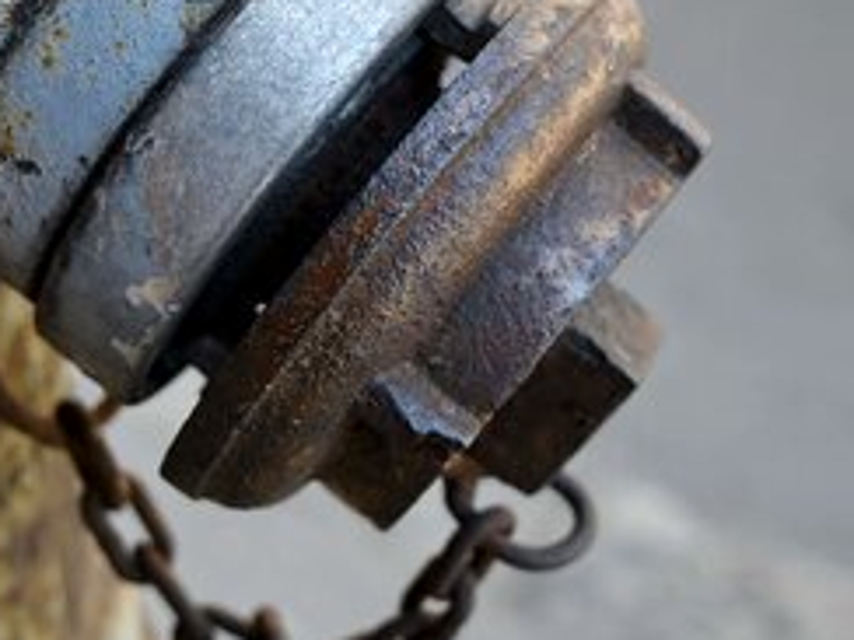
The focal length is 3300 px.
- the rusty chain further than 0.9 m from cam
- No.
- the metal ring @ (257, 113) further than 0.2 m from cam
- Yes.
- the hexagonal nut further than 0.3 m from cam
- Yes.
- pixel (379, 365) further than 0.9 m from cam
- No.
